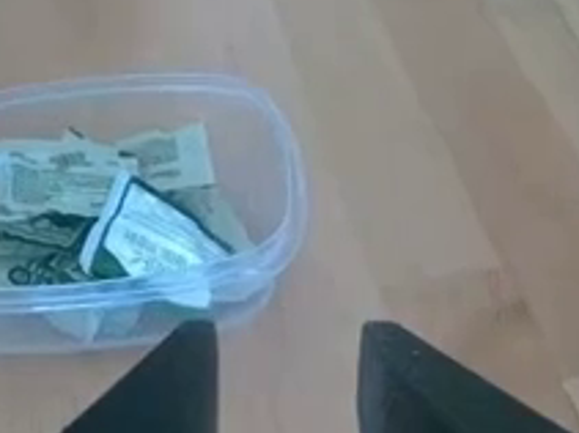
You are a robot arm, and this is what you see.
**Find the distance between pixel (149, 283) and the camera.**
279 mm.

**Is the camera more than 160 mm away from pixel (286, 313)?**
Yes.

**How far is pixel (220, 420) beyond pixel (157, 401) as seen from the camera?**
208 mm.

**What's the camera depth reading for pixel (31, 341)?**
297 mm.

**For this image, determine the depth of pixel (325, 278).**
327 mm.

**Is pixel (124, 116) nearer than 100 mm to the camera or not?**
No.

